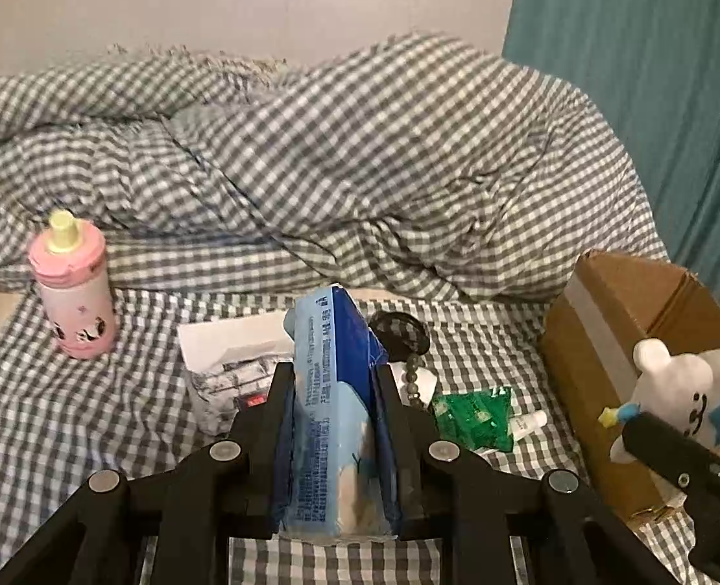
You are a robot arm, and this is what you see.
Out of the blue carton at pixel (x=337, y=415) and the rumpled checked duvet at pixel (x=282, y=155), which is closer in? Tell me briefly.
Answer:
The blue carton, by the look of it.
Pixel (x=613, y=262) is how far from the camera? (in mm) Roughly is fine. Answer in a sentence.
Answer:
It's roughly 404 millimetres from the lens.
I'd like to know the distance between the checked bedsheet at pixel (x=42, y=447) and the rumpled checked duvet at pixel (x=282, y=155). (in mm) Roughly is fine. Tell me briefly.
Answer:
Close to 381 millimetres.
How far are the pink bottle at pixel (x=74, y=285) and the white paper packet at pixel (x=230, y=350) from each other? (in mm) Roughly is fine. Tell me briefly.
Answer:
About 166 millimetres, straight-line.
Need depth of the white paper packet at pixel (x=230, y=350) from the camera. (in mm) Roughly is fine. Tell me briefly.
Answer:
334 millimetres.
I'm trying to figure out if the pink bottle at pixel (x=74, y=285) or pixel (x=250, y=96) is closer to the camera. Which? Tell me briefly.
Answer:
The pink bottle at pixel (x=74, y=285), I think.
Pixel (x=259, y=69) and the green sachet at pixel (x=477, y=415): which is further from the camera? Answer in a sentence.
Answer:
Pixel (x=259, y=69) is deeper.
